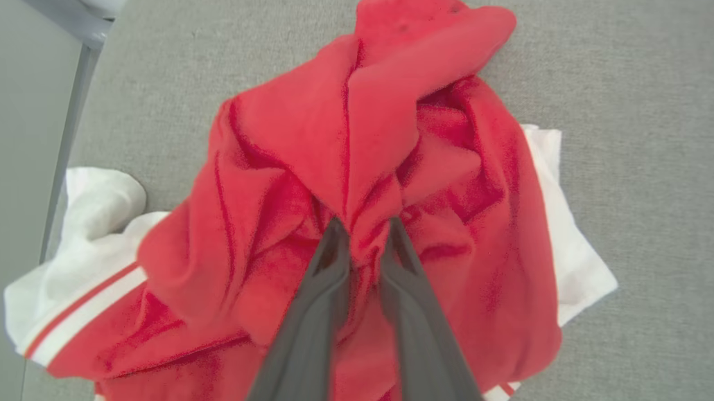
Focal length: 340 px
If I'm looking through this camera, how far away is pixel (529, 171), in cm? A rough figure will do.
I'd say 16 cm.

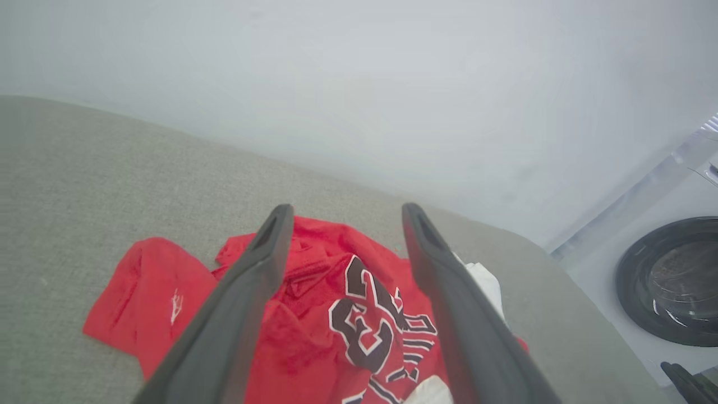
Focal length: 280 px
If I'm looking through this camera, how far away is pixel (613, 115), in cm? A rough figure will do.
I'd say 76 cm.

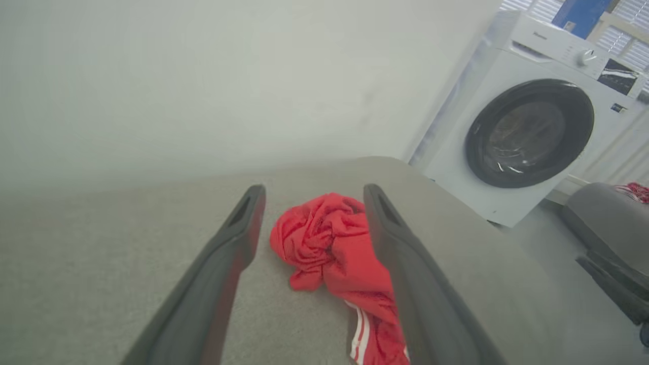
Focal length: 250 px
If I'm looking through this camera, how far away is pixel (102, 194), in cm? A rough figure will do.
I'd say 33 cm.

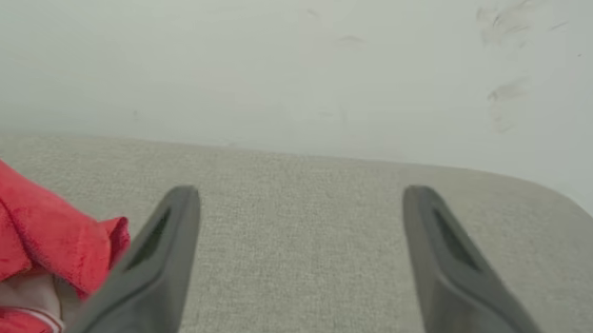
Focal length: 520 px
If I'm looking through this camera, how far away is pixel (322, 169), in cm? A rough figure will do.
I'd say 45 cm.

